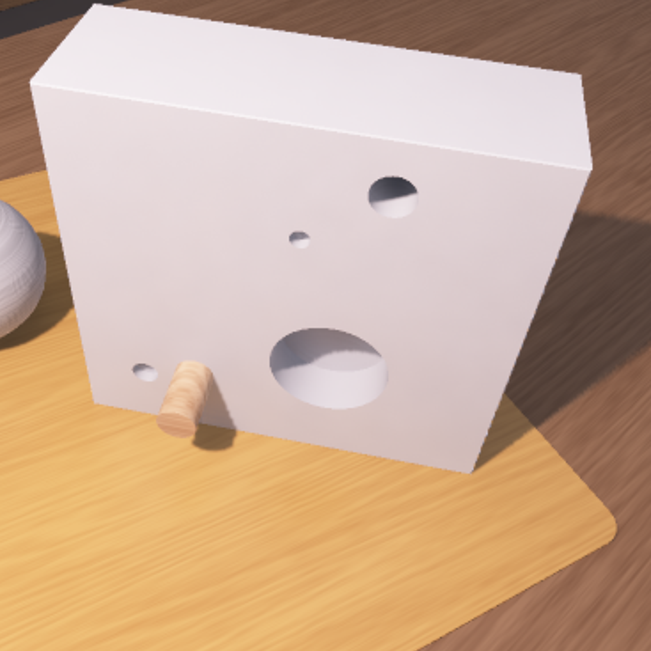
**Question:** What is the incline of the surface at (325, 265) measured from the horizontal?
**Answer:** 90 deg

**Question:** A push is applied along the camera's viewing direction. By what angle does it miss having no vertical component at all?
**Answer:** 46 deg

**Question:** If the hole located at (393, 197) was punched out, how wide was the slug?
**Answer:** 1.6 cm

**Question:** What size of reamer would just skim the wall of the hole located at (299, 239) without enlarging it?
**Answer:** 0.7 cm

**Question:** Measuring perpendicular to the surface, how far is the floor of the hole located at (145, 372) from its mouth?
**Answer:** 0.5 cm

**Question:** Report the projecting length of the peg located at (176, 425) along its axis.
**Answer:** 2.6 cm

